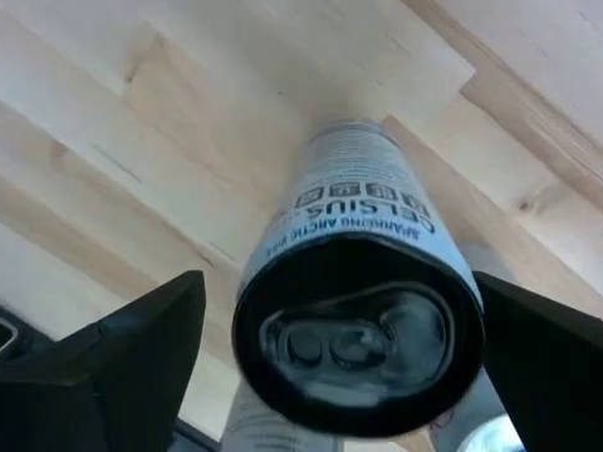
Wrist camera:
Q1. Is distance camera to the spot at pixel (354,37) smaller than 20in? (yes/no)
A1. yes

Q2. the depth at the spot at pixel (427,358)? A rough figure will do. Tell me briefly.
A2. The depth is 4in.

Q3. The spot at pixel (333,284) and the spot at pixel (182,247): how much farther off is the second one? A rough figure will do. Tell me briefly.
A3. Something like 7in.

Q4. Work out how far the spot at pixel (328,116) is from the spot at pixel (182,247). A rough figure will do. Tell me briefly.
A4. That's roughly 5in.

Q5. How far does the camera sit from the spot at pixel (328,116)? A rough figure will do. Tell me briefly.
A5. It's about 9in away.

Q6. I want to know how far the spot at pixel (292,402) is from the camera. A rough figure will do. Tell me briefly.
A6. About 4in from the camera.

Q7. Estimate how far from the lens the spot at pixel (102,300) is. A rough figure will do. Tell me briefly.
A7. Roughly 11in.

